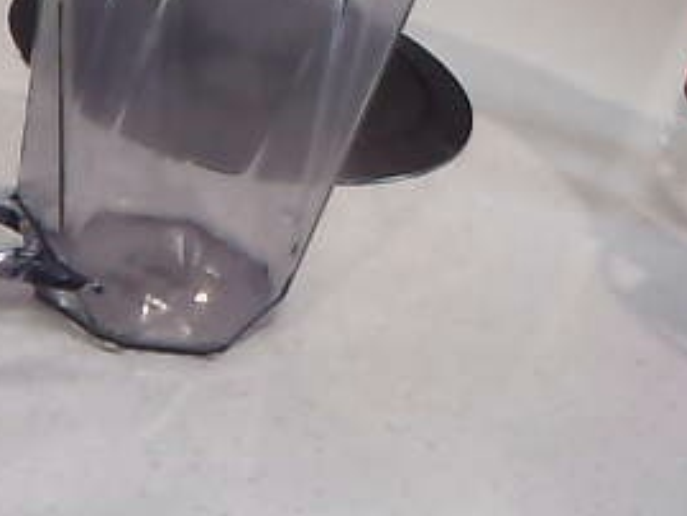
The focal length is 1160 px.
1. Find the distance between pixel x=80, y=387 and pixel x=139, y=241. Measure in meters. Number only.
0.034
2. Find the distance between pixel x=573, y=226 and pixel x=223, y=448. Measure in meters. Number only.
0.172
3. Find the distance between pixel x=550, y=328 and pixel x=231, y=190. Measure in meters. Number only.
0.114
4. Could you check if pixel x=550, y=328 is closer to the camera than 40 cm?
yep
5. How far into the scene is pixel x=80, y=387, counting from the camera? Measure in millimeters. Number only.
250
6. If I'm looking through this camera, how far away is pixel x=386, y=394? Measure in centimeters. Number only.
27.8
